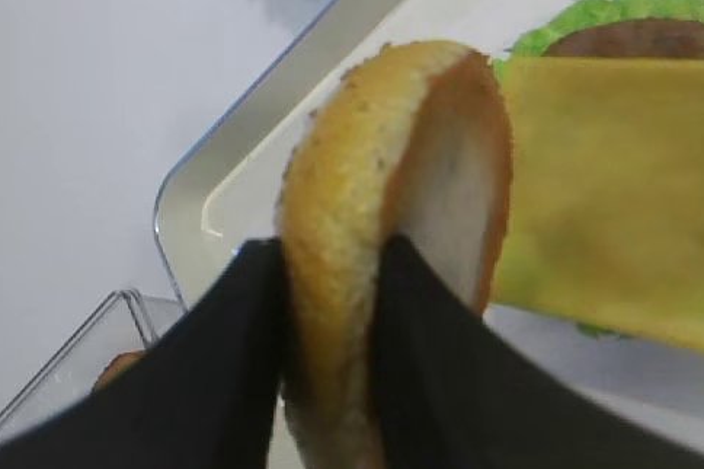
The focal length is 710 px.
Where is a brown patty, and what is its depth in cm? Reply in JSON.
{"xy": [652, 38], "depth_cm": 21.6}
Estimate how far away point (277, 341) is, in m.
0.11
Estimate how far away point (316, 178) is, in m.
0.11
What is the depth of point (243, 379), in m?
0.08
